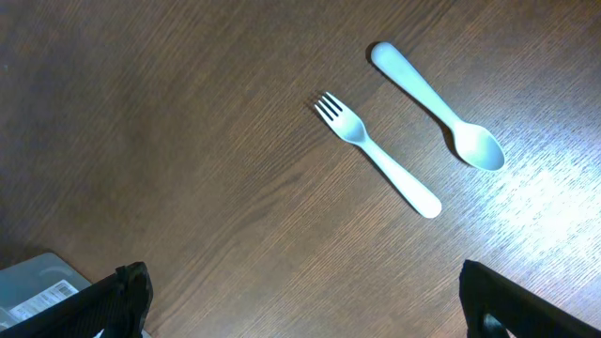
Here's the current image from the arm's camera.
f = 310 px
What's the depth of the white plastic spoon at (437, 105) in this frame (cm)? It's roughly 28.0 centimetres from the lens.
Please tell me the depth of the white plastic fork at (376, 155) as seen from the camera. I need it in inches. Looks like 11.6 inches.
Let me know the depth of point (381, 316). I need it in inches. 12.8 inches, roughly.
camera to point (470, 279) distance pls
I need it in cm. 8.9 centimetres, roughly.
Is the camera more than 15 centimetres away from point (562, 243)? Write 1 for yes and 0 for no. 1
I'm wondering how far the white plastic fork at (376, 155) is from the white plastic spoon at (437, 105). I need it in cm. The distance is about 7.1 centimetres.
